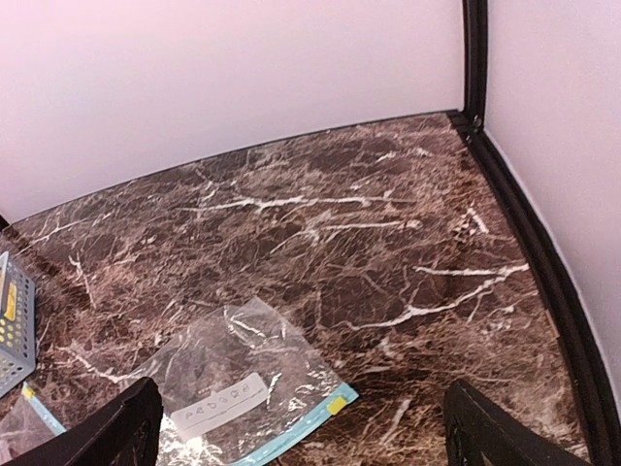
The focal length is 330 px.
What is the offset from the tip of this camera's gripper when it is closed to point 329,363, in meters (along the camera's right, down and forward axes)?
(0.024, 0.059, 0.176)

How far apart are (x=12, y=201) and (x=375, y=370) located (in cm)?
94.9

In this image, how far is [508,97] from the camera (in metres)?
0.373

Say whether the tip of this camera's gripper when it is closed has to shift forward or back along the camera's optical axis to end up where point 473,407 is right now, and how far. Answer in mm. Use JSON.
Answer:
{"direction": "back", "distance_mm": 19}

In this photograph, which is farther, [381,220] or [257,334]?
[381,220]

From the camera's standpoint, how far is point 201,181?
19.70 inches

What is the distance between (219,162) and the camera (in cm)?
52.0

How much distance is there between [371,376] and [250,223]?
0.234 meters

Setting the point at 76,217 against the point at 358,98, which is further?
the point at 76,217

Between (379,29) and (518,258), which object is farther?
(379,29)

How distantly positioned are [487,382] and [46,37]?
751 millimetres

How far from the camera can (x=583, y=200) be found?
0.252 metres

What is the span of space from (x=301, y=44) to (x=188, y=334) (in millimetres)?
411

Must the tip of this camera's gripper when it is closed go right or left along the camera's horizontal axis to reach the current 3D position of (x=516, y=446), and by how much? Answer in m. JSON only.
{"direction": "right", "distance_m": 0.048}

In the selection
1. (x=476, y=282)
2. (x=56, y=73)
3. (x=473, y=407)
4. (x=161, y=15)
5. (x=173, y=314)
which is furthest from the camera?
(x=56, y=73)

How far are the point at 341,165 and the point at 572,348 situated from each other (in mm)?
347

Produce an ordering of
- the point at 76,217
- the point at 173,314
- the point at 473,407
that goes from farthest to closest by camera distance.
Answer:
the point at 76,217
the point at 173,314
the point at 473,407

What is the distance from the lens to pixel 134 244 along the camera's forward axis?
444mm

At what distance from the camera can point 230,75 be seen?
1.531ft

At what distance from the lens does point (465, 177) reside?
0.367 metres

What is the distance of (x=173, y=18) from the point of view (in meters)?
0.392

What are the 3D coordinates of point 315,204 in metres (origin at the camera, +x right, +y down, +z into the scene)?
(0.017, -0.035, 0.399)

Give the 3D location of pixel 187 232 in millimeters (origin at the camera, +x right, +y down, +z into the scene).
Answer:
(-152, -2, 428)

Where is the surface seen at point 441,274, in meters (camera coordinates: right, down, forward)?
(0.132, 0.038, 0.296)

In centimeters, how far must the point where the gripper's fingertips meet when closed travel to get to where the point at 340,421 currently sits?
17.3

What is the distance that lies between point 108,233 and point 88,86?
26.2cm

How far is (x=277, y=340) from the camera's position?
28.3 cm
